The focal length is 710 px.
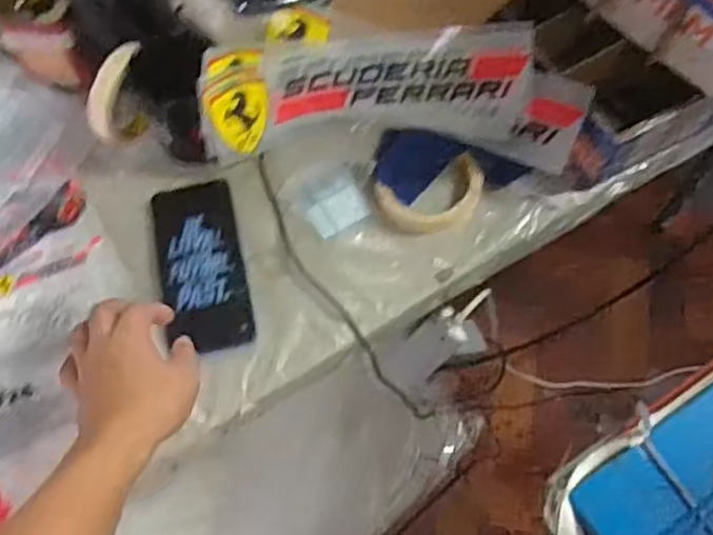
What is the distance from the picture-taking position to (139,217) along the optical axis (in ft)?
2.193

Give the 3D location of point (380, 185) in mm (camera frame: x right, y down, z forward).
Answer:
(22, -76, 659)

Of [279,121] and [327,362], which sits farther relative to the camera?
[279,121]

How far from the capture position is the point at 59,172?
69.6 cm

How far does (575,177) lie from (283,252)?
281mm

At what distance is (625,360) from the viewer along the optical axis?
1327 millimetres

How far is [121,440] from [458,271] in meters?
0.327

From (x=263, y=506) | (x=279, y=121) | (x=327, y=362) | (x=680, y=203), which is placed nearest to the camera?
(x=327, y=362)

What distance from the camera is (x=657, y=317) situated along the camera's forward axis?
1500mm

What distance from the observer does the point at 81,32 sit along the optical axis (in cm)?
68.5

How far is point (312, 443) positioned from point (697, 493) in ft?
1.745

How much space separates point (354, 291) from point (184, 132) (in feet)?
0.741

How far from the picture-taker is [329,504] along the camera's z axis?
81.9 centimetres

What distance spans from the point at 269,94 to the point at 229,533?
0.514 m

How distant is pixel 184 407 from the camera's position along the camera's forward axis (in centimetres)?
50.9

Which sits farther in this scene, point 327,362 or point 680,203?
point 680,203

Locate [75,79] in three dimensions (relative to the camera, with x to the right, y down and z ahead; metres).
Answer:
(-0.280, -0.187, 0.709)

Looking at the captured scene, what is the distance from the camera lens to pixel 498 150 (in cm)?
64.8

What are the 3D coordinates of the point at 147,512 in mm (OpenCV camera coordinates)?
(-240, 282, 821)

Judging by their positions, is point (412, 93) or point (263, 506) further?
point (263, 506)

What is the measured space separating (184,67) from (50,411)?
324mm

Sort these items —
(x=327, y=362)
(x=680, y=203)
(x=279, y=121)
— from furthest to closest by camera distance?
(x=680, y=203) > (x=279, y=121) > (x=327, y=362)

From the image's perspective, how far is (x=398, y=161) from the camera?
2.177ft
